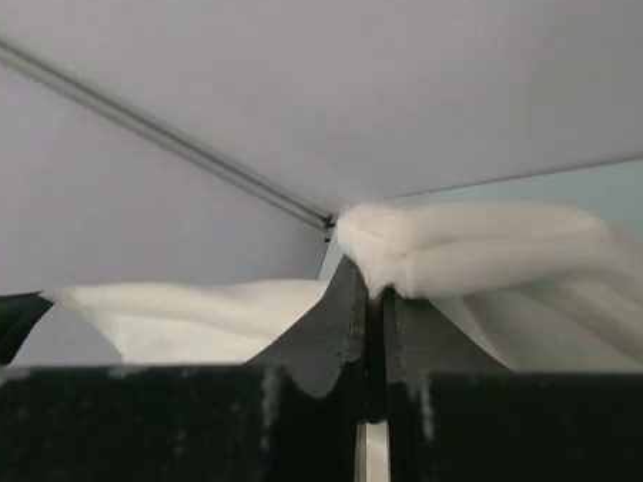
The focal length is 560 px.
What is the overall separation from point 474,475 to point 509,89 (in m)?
0.487

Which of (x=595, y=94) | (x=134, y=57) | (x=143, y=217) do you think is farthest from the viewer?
(x=143, y=217)

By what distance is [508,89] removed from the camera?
47.2cm

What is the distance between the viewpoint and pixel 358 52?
49.7 centimetres

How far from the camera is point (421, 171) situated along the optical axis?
66.6cm

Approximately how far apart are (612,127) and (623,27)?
12.2cm

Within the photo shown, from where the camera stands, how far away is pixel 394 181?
0.715m

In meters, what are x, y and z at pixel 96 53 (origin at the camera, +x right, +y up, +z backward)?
(-0.262, 0.220, -0.671)

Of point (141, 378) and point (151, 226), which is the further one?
point (151, 226)

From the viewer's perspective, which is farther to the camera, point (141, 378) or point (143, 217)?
point (143, 217)

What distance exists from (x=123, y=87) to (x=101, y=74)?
0.028 metres

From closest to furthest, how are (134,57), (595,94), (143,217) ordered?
(595,94), (134,57), (143,217)

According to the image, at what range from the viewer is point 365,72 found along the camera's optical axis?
1.706ft

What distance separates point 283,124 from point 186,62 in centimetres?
12.9

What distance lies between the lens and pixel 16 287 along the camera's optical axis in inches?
30.99

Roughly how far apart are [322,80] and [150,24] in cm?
18.5

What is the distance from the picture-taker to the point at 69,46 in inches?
26.77

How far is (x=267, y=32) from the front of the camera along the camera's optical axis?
0.518 meters

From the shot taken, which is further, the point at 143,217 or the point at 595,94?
the point at 143,217

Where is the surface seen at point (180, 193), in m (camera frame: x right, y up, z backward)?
(-0.225, 0.078, -0.924)

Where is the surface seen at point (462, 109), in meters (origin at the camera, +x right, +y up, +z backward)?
(0.136, 0.127, -0.523)

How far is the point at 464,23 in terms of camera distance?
1.368ft

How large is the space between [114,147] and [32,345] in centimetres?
30.3
